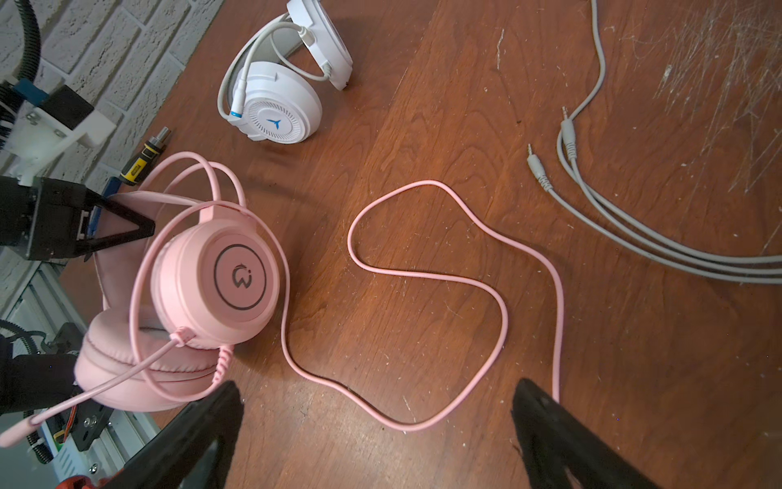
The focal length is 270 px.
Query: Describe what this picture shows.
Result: A pink headset with a long pink cable is held up by a black robot gripper over a brown wooden surface, with a white headset and some grey cables lying nearby.
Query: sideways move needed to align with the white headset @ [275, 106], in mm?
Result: Left by 105 mm
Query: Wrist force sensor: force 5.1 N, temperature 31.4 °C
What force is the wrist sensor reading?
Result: The wrist sensor reads a force of 5.1 N.
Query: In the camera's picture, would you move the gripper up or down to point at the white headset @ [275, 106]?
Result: Up
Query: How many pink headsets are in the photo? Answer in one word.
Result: One
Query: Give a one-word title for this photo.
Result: Headsets
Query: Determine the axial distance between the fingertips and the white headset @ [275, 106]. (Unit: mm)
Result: About 270 mm
